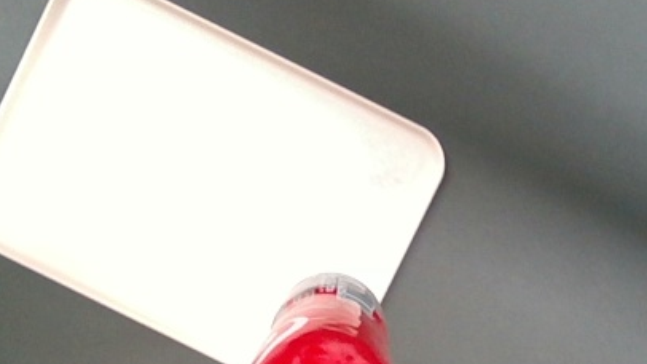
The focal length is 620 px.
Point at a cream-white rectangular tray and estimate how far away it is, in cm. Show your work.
Position in the image: (164, 168)
Opposite edges: (8, 90), (391, 278)
Span in pixels = √((391 − 8)² + (278 − 90)²) = 427 px
True span ≈ 38.2 cm
Distance = focal length × true span / span in pixels = 620 × 38.2 / 427 = 55.5 cm
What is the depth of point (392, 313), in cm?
56.3
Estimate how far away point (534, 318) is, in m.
0.57
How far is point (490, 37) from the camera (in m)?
0.55
